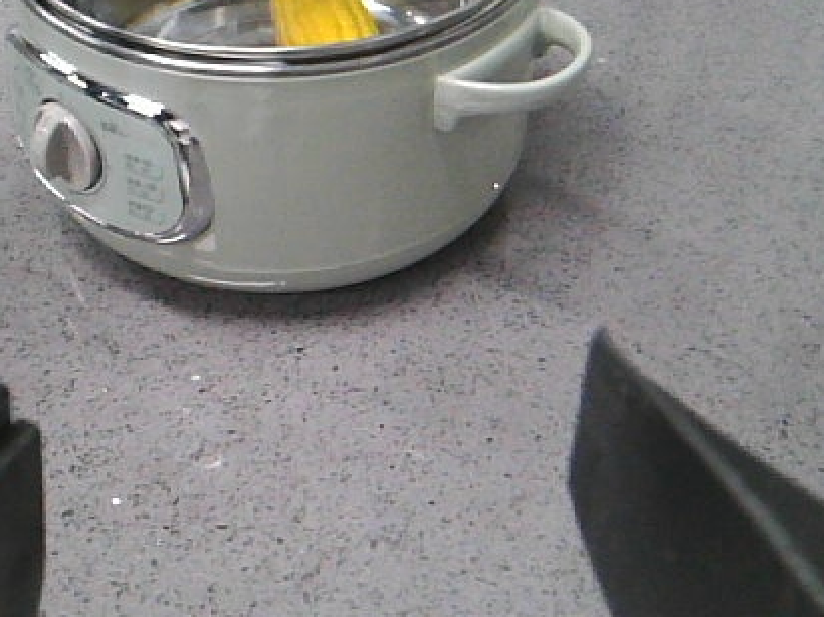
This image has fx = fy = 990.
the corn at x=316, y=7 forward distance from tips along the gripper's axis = 366 millimetres
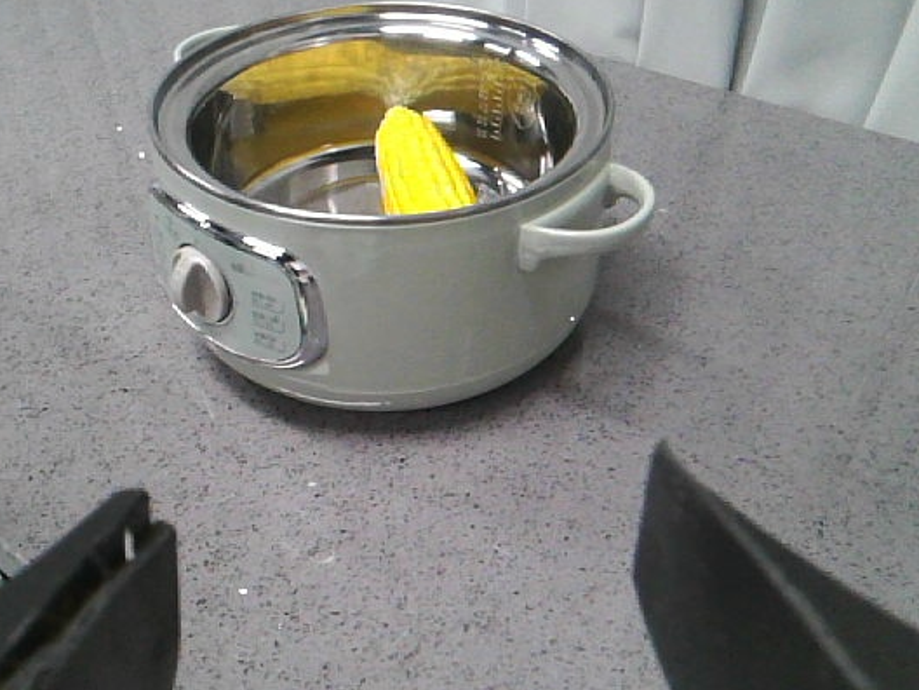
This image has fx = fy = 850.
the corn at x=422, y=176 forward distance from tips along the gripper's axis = 353 millimetres
